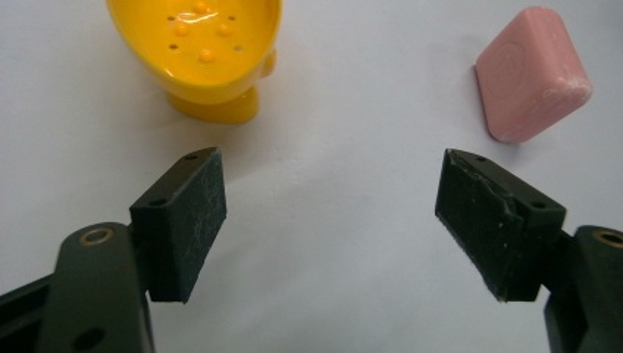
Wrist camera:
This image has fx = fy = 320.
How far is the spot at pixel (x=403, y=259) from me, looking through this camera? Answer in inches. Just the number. 6.4
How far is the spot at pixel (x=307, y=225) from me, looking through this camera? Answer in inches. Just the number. 6.2
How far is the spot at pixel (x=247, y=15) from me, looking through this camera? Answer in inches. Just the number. 6.2
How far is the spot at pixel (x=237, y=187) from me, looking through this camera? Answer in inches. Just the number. 6.2
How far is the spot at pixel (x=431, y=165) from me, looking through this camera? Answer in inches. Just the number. 7.6
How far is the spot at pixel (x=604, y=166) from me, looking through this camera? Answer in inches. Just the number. 9.2
